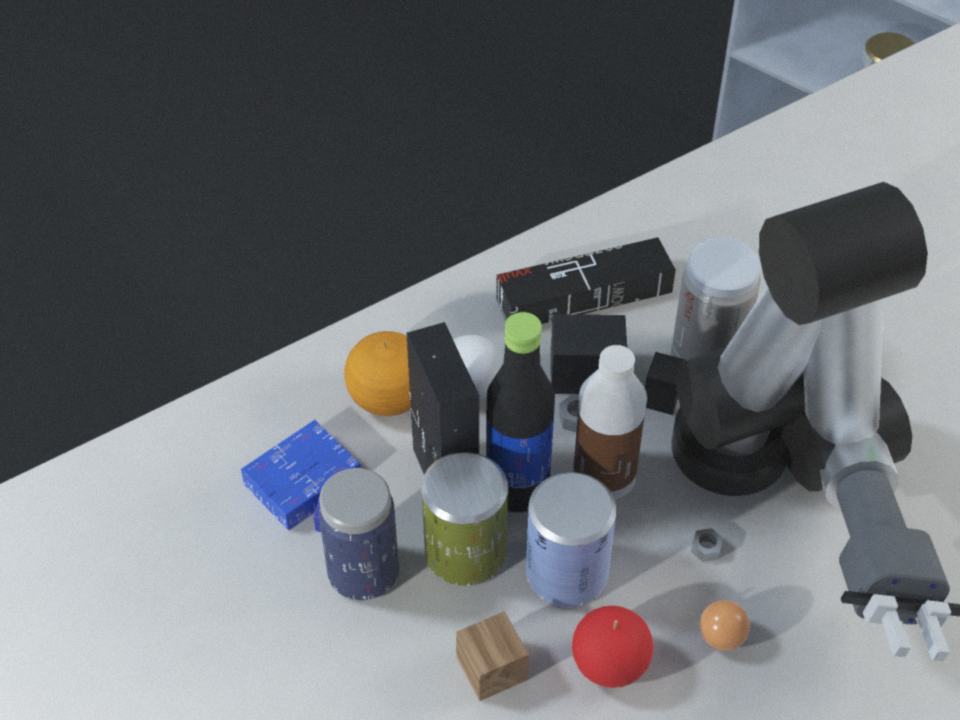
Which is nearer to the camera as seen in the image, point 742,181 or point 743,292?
point 743,292

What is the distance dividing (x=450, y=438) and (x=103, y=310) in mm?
1573

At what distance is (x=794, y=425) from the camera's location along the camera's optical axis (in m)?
1.384

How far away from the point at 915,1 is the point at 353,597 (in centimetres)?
133.9

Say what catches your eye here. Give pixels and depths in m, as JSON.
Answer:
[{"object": "block", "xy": [662, 383], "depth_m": 1.446}, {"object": "box", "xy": [440, 397], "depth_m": 1.271}]

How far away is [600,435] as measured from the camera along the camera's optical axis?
133.8 cm

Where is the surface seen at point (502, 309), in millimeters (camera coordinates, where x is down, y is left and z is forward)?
(-52, -23, 1555)

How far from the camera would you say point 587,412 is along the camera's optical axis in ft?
4.356

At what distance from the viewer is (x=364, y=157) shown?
2.981m

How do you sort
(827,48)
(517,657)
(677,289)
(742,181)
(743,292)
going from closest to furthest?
(517,657)
(743,292)
(677,289)
(742,181)
(827,48)

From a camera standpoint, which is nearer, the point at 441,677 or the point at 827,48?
the point at 441,677

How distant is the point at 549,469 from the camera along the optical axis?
1386 mm

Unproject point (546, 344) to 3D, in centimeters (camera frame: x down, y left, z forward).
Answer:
(-1.6, -6.7, 153.5)

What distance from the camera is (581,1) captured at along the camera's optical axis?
3.293 m

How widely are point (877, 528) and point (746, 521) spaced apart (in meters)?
0.161

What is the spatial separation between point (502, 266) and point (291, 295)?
1.205 meters

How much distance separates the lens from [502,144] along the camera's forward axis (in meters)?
3.005

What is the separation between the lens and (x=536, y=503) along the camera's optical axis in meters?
1.280
